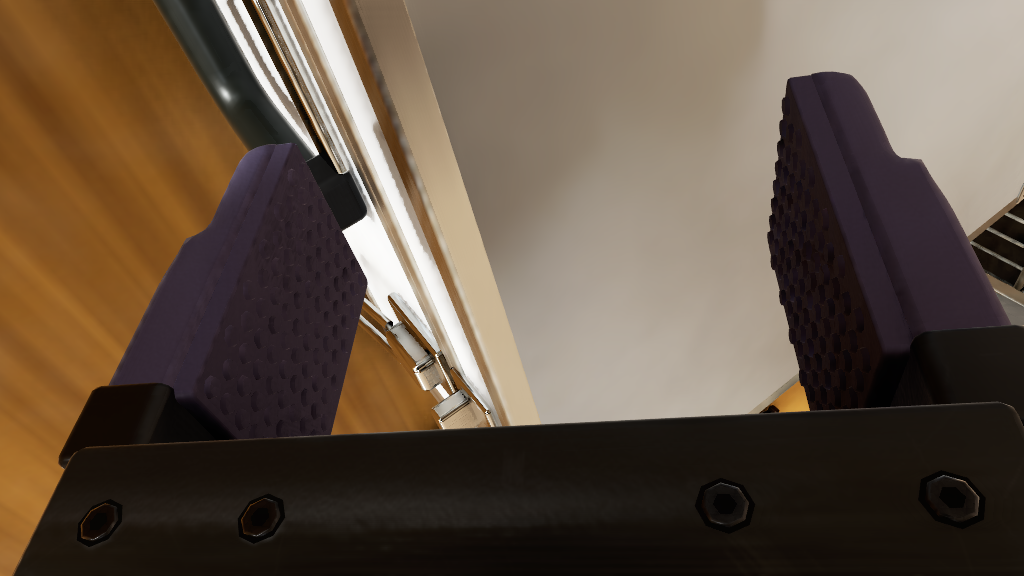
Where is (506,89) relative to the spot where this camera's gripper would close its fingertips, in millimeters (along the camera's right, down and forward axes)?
(-7, -20, 3)

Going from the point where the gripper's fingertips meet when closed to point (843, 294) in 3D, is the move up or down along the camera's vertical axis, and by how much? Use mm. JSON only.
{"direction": "down", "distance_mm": 18}

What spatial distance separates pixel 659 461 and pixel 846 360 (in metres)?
0.037

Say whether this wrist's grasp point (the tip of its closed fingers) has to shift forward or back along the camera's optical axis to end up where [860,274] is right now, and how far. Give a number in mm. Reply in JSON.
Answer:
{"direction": "back", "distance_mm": 48}

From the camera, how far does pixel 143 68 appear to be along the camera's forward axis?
242mm

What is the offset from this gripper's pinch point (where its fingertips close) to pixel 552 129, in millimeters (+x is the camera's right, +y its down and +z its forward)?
(3, -16, 16)

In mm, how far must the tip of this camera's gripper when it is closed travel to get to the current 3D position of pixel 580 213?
37

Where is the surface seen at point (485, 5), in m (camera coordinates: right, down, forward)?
(-0.005, -0.048, 0.121)

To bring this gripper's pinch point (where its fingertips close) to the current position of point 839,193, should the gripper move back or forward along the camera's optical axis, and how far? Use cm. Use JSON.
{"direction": "back", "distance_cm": 3.9}

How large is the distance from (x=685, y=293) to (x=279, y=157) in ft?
0.443

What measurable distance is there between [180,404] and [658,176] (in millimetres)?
123

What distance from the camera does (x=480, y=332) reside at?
0.169 m

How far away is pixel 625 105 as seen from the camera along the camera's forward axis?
0.154 m

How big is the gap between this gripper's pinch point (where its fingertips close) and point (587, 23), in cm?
3.5

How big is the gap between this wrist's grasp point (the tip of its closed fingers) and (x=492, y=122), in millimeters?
18

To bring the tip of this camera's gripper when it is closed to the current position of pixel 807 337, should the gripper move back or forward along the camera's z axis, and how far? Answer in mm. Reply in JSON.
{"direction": "back", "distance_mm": 20}

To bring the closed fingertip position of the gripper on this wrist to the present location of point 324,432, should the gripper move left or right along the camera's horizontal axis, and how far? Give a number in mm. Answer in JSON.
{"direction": "left", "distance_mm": 39}

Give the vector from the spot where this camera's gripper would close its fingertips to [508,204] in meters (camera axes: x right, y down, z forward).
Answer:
(-0.007, -0.001, 0.021)

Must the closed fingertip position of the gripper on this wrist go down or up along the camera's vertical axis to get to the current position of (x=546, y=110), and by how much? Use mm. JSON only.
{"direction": "up", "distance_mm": 19}

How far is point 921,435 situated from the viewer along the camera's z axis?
0.201 ft
